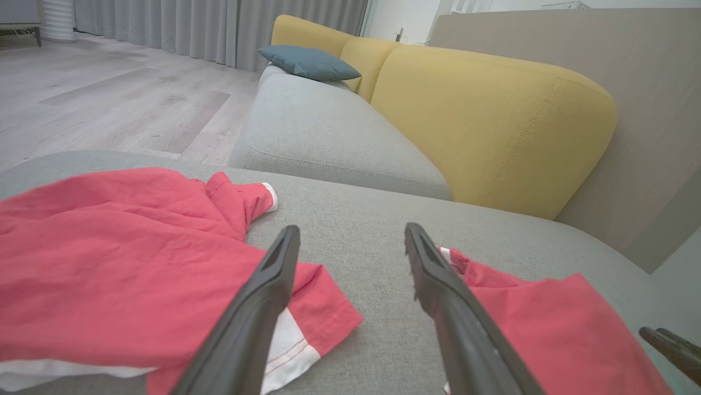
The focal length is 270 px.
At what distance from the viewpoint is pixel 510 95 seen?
0.64 meters

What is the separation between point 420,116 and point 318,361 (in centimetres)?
98.7

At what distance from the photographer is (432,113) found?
0.93 m

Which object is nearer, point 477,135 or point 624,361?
point 624,361

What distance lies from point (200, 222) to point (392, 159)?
0.54 m

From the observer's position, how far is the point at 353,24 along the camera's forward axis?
10.515 ft

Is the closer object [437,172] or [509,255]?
[509,255]

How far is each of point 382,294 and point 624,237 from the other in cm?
75.7

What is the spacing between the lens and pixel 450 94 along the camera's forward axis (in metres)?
0.85

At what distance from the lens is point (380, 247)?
305 mm

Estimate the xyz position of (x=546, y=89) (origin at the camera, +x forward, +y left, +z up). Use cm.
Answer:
(58.0, -43.4, 26.7)

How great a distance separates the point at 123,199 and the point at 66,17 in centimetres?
334.4

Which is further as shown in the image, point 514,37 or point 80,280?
point 514,37

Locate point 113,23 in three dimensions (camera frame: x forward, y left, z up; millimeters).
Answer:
(2700, 2552, 1995)

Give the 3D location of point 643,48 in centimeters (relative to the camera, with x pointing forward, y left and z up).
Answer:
(62.9, -74.4, 41.1)

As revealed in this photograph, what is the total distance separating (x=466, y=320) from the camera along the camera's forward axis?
0.07m

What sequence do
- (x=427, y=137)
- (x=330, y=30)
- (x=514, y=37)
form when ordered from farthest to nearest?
(x=330, y=30) → (x=514, y=37) → (x=427, y=137)

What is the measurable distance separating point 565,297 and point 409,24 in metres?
2.25

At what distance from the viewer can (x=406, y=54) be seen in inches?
49.29

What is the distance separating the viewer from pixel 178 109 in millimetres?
1535

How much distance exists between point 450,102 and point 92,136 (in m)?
1.38

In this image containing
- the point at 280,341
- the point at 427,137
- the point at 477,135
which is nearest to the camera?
the point at 280,341

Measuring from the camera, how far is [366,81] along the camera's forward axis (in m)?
1.65
